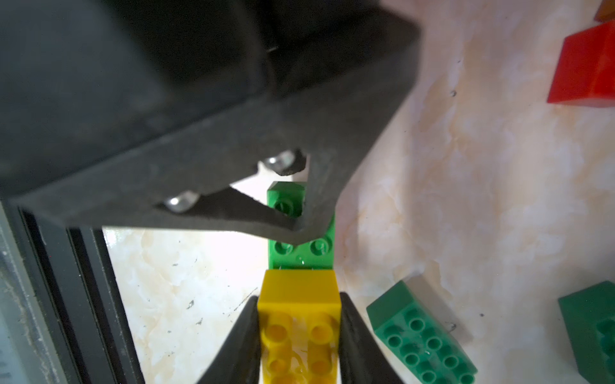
| in-plane offset from the gripper axis to the yellow brick at x=299, y=286 (cm) | 0.2 left, 1.4 up |
| sideways move to the green brick at x=299, y=256 (cm) | 0.2 left |
| the green brick at x=299, y=256 along-axis offset from the jaw tips (cm) | 1.3 |
| the green brick at x=299, y=256 vert. offset from the tool axis, wrist cam (cm) | 1.7 up |
